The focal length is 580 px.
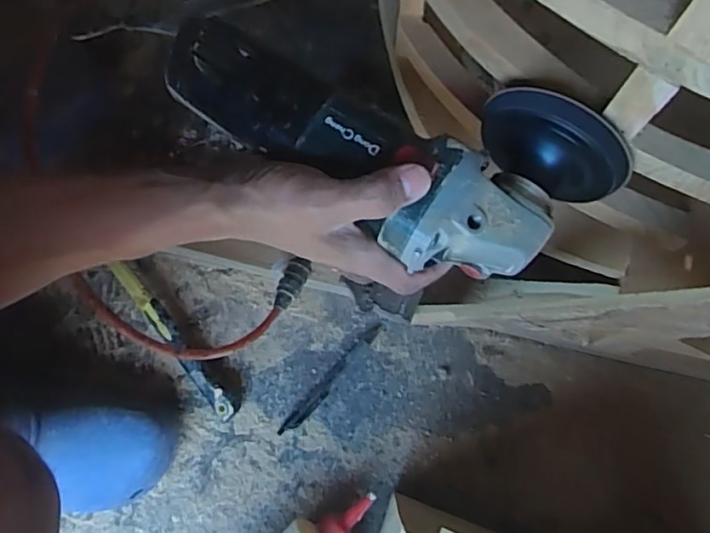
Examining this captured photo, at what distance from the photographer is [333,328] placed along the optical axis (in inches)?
24.14

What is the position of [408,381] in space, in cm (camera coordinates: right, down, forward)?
(5.5, 11.8, 60.1)

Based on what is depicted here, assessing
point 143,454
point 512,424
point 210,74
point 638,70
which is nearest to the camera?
point 638,70

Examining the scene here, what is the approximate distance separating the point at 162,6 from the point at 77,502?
0.55 metres

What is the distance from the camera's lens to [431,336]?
0.61 metres

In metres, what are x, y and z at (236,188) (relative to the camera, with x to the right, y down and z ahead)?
(-0.068, -0.045, 0.334)

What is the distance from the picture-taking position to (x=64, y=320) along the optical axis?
606 millimetres

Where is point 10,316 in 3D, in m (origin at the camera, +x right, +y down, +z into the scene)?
(-0.347, 0.050, 0.585)

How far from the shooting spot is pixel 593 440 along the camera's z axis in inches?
23.35

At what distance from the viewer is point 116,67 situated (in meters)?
0.66

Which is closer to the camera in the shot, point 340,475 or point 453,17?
point 453,17

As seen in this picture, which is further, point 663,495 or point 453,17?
point 663,495

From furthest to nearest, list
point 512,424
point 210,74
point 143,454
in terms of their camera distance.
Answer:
point 512,424, point 143,454, point 210,74

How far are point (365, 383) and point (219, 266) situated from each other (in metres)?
0.20

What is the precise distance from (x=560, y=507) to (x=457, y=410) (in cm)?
13.6

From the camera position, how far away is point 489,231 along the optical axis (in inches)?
12.77

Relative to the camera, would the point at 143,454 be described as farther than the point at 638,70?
Yes

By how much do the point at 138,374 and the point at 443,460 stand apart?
1.065 feet

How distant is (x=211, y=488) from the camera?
1.892ft

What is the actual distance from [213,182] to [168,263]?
31.2 centimetres

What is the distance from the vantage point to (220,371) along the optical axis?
58.5 cm

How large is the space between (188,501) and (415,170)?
0.43 metres

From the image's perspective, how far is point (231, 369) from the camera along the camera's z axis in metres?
0.60
